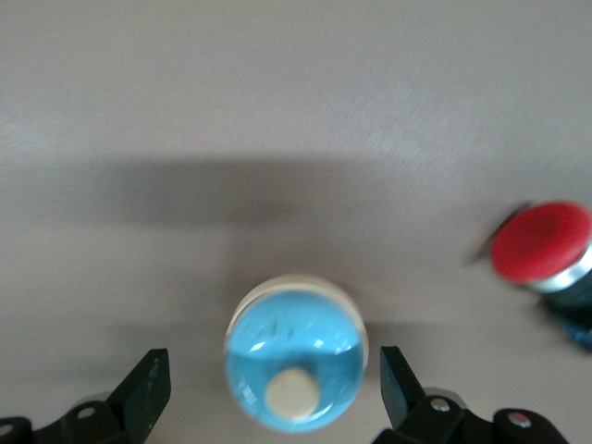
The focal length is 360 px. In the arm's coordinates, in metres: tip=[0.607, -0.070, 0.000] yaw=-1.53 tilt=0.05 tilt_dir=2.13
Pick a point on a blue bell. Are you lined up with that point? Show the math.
Blue bell: at (294, 360)
Spot straight below the gripper: (274, 353)
Error right in the picture ≈ 0.011 m
Error up in the picture ≈ 0.014 m
Picture right, in the arm's axes = (cos(yaw), sin(yaw)) = (cos(-1.53), sin(-1.53)) = (0.041, -0.999)
Picture up, in the arm's axes = (-sin(yaw), cos(yaw)) = (0.999, 0.041)
Move = error right * picture right + error up * picture up = 0.011 * (0.041, -0.999) + 0.014 * (0.999, 0.041) = (0.014, -0.010) m
New position = tip + move = (0.607, -0.070) + (0.014, -0.010) = (0.621, -0.080) m
Distance to move = sqrt(0.014^2 + (-0.010)^2) = 0.017 m
Lined up (within 0.02 m)? 0.017 < 0.02, so yes
